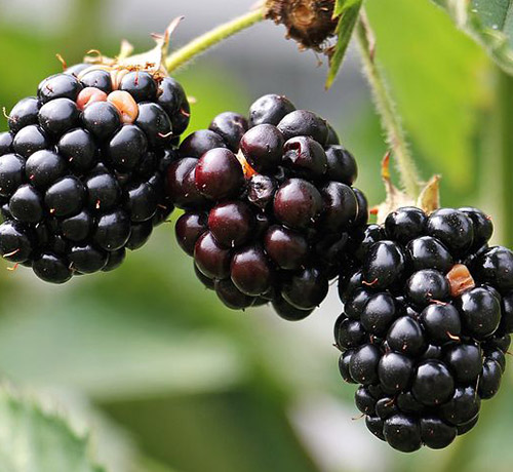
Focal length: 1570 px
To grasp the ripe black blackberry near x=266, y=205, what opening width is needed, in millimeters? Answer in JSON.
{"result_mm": 20}
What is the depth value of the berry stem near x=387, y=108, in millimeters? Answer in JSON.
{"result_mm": 163}
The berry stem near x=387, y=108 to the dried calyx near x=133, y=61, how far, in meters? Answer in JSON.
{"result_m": 0.03}
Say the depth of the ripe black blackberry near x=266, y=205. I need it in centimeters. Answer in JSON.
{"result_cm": 15}
